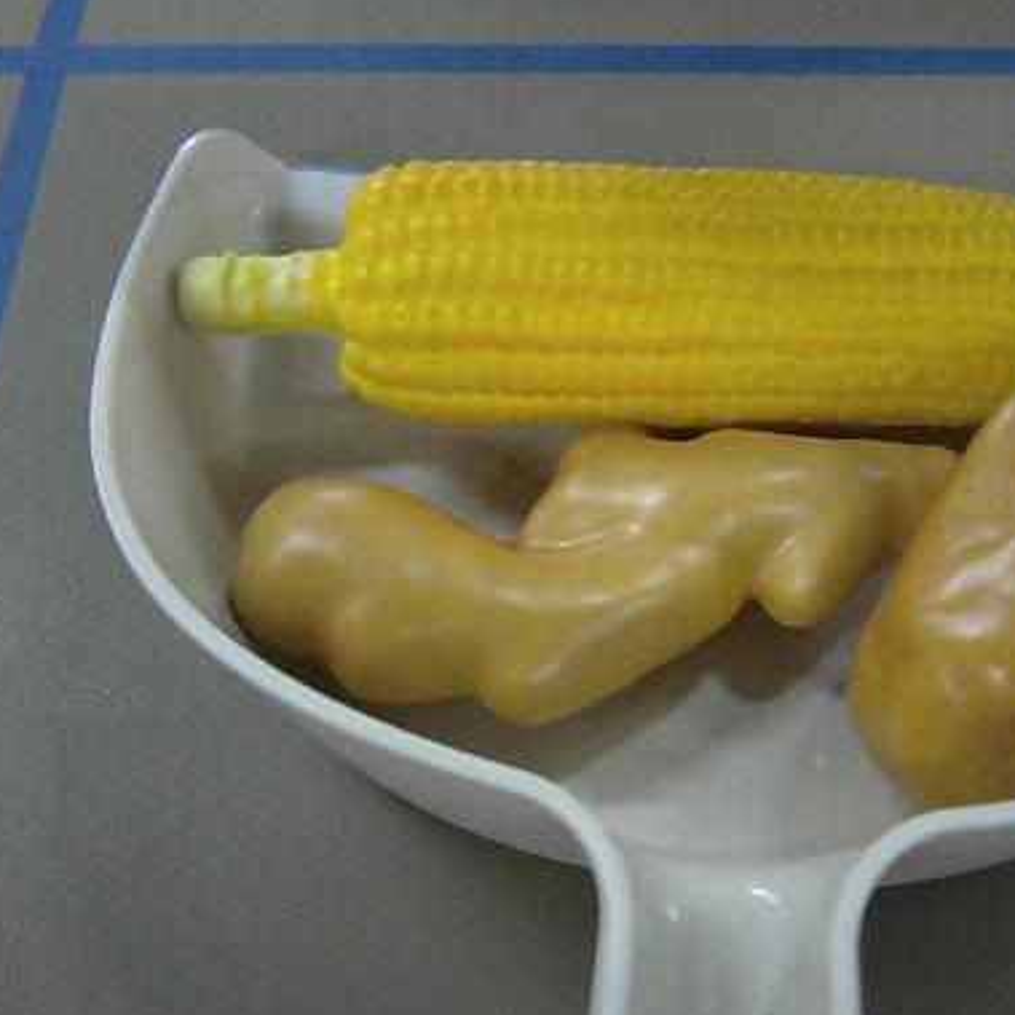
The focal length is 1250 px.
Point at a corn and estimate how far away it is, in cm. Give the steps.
Location: (550, 293)
Edges: (743, 422), (748, 173)
Span in pixels = √((748 - 743)² + (422 - 173)²) = 249 px
Real span ≈ 4.4 cm
Distance = focal length × real span / span in pixels = 1250 × 4.4 / 249 = 22.1 cm
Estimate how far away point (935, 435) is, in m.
0.23
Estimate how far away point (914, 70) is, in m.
0.31
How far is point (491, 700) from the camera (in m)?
0.21
